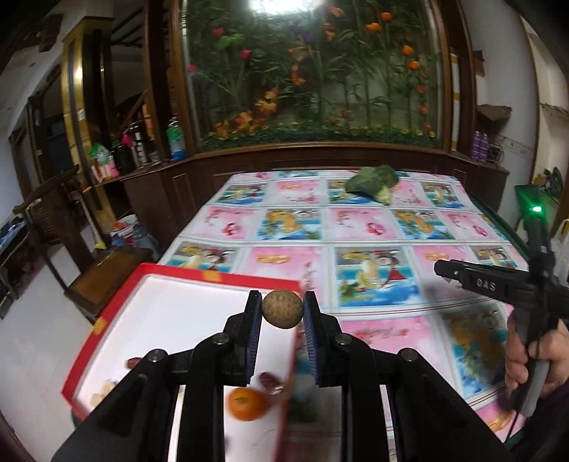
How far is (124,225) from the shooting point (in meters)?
1.509

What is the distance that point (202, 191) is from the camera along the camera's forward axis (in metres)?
1.494

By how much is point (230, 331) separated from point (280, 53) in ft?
4.810

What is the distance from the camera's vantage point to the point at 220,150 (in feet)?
4.311

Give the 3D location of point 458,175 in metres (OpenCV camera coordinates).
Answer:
(1.225, -0.449, 1.104)

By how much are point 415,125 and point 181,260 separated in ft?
5.087

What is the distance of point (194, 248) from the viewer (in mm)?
392

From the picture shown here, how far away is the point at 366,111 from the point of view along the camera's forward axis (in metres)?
1.156

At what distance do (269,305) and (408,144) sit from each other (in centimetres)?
150.7

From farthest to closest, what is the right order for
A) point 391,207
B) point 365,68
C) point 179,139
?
point 179,139, point 365,68, point 391,207

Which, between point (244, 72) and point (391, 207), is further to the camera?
point (244, 72)

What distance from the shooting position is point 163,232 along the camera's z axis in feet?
5.098

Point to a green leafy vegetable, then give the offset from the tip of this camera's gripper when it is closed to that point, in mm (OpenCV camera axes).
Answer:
(373,181), offset (220, -175, 350)

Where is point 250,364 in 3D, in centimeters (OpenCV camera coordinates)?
(-1.2, 4.6, 7.1)

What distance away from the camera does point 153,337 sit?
0.741ft

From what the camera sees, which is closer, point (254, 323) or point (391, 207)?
point (254, 323)

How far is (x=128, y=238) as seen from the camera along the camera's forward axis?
1.426m

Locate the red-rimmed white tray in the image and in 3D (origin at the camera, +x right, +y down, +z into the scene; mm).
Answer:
(107, 320), at (-247, 113, 221)

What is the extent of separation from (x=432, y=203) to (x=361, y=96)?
3.372ft

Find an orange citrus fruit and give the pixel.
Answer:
[247,403]
